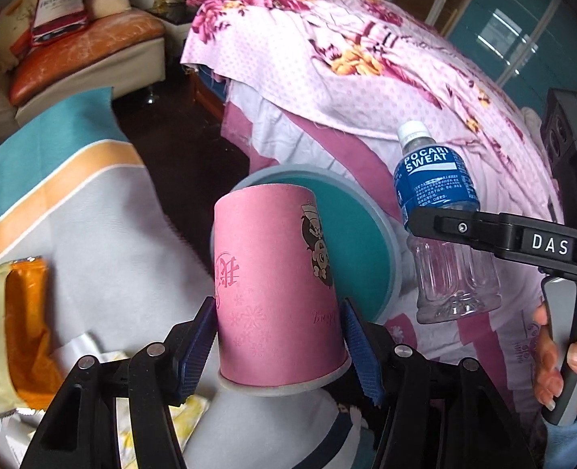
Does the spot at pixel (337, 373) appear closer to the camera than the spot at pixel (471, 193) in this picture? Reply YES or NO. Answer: YES
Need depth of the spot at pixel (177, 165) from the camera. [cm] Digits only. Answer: 82.6
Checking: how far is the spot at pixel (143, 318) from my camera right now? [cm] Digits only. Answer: 14.9
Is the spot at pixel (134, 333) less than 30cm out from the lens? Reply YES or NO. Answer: YES
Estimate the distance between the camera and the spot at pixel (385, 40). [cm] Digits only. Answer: 27.2
